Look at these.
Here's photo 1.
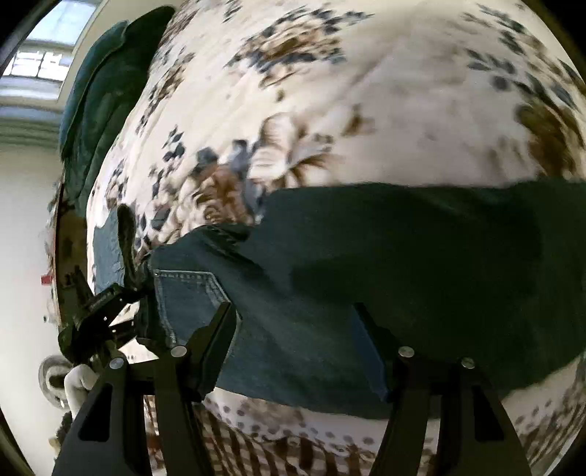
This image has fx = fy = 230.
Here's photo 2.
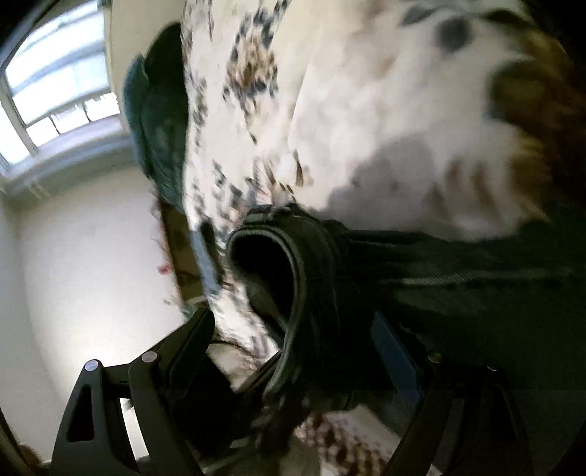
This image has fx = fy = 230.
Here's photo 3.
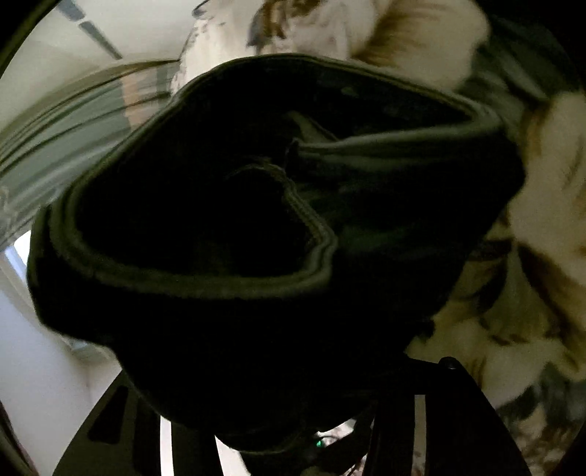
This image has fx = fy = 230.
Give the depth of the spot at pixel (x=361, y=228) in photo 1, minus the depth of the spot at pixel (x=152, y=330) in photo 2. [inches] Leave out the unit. -83
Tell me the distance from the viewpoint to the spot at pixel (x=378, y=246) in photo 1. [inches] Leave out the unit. 5
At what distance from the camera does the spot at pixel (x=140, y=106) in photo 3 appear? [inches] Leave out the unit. 34
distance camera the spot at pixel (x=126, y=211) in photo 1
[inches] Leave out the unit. 16
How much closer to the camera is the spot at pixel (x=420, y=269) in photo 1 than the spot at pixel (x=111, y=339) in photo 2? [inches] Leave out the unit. 72
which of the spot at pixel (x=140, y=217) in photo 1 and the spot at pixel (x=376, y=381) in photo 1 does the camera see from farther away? spot at pixel (x=140, y=217) in photo 1
